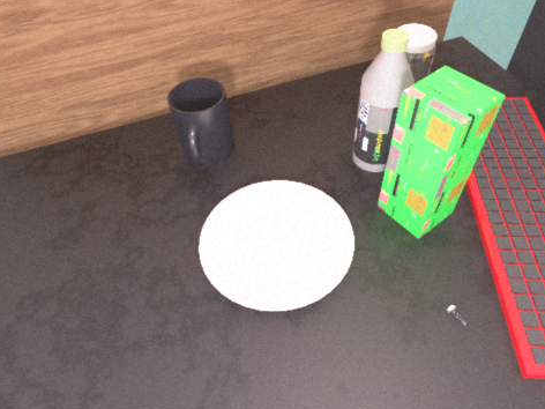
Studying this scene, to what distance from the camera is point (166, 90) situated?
2.473 ft

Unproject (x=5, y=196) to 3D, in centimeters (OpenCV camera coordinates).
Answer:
(-40.3, -1.1, 61.6)

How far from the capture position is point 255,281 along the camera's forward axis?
49.7cm

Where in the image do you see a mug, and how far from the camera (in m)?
(202,123), 0.565 m

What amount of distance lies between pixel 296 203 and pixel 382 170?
142 mm

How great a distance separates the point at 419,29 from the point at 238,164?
0.34m

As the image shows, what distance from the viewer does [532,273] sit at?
1.540 feet

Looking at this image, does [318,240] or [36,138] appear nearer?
[318,240]

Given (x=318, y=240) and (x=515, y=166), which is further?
(x=515, y=166)

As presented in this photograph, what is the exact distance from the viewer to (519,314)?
444 mm

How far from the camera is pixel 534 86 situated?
887 mm

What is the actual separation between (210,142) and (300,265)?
224 mm

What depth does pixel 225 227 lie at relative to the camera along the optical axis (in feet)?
1.78

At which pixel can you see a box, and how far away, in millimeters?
[435,147], 421 millimeters

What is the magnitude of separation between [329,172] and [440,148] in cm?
20.9

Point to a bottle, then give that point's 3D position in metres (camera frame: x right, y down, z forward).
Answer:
(381, 102), at (0.134, -0.125, 0.507)

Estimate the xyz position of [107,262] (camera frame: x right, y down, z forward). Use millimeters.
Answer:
(-213, 76, 532)

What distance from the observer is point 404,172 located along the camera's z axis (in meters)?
0.48

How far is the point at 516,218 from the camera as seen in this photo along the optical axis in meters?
0.52
